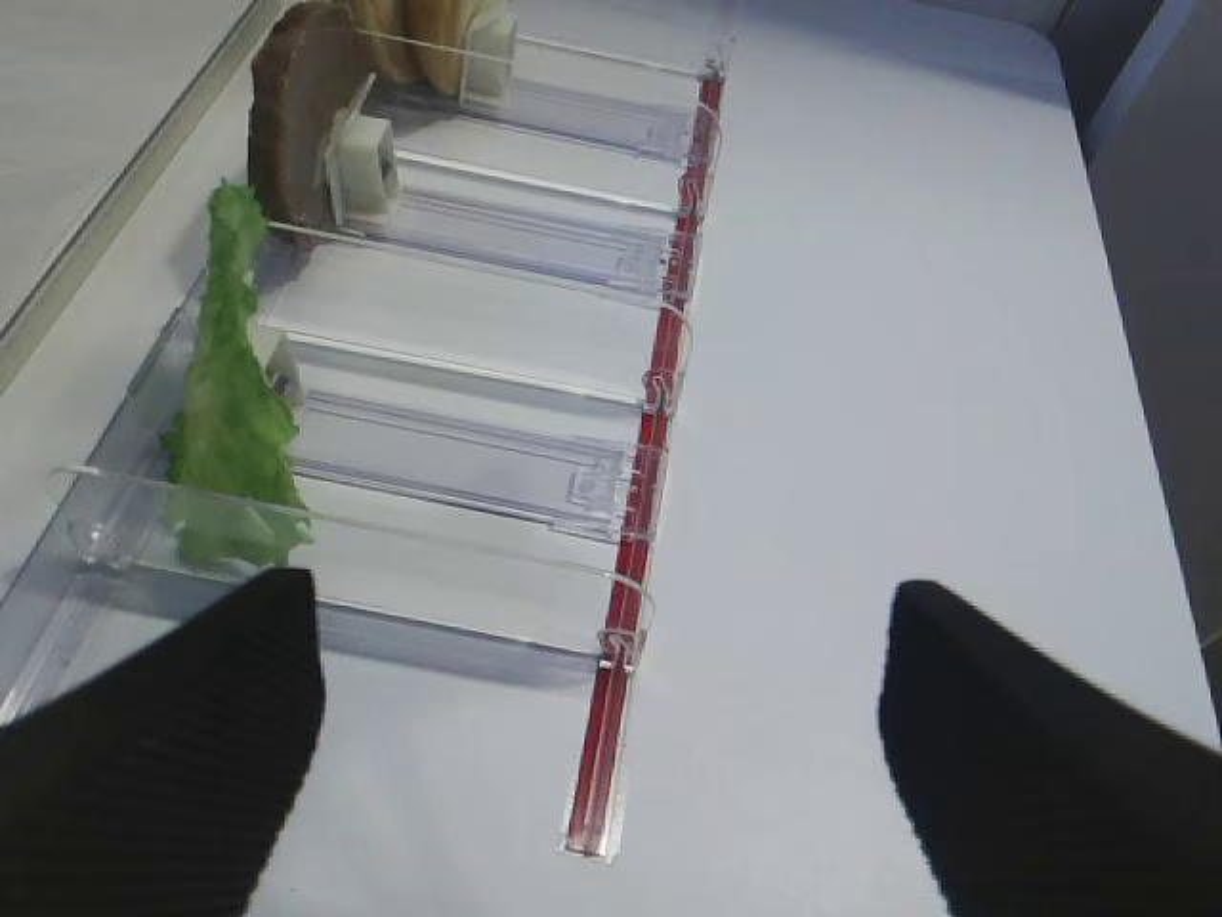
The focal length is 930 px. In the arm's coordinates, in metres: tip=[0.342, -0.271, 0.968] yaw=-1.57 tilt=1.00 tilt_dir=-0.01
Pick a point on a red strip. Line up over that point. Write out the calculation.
Red strip: pixel (592, 812)
Going straight down, the gripper lands at: (588, 880)
Gap right in the picture ≈ 0.001 m
Gap up in the picture ≈ 0.018 m
Picture right, in the arm's axes = (cos(yaw), sin(yaw)) = (cos(-1.57), sin(-1.57)) = (0.001, -1.000)
Picture up, in the arm's axes = (-sin(yaw), cos(yaw)) = (1.000, 0.001)
Move = gap right × picture right + gap up × picture up = 0.001 × (0.001, -1.000) + 0.018 × (1.000, 0.001) = (0.018, -0.001) m
Target = tip + move = (0.342, -0.271) + (0.018, -0.001) = (0.360, -0.272) m
Distance to move = √(0.018² + (-0.001)²) = 0.018 m
Lined up before moving (within 0.02 m)? 0.018 < 0.02, so yes
